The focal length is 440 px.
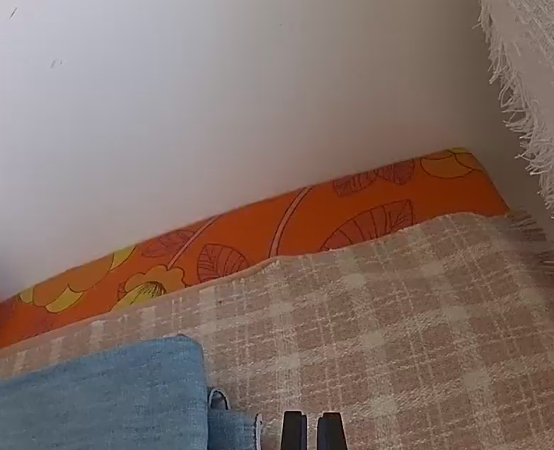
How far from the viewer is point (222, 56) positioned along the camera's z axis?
29.8 cm

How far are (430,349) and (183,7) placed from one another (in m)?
0.266

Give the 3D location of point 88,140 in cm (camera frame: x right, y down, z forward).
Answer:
(-15.2, -7.3, 32.9)

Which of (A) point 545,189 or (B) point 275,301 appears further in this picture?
(B) point 275,301

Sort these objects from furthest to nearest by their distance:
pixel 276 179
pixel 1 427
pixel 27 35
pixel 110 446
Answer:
pixel 276 179, pixel 27 35, pixel 1 427, pixel 110 446

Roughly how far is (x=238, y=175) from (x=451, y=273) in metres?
0.192

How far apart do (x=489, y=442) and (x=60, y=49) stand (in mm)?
364

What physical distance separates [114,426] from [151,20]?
25.9 cm

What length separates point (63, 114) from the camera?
1.022ft

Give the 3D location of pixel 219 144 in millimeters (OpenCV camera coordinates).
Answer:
(-45, -64, 342)

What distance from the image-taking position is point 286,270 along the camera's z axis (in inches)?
11.32

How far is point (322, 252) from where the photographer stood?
0.288m

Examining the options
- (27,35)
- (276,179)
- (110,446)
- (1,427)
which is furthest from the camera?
(276,179)

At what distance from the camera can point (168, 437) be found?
17.9cm

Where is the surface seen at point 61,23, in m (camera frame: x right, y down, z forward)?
(-0.154, -0.152, 0.266)

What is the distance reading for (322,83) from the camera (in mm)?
314

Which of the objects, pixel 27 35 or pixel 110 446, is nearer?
pixel 110 446

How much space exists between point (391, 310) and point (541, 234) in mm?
118

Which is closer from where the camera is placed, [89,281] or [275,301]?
[275,301]

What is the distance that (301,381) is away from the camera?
225 millimetres

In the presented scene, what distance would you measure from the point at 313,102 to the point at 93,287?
0.817 feet

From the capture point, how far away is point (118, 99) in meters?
0.310

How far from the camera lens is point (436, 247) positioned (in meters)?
0.260
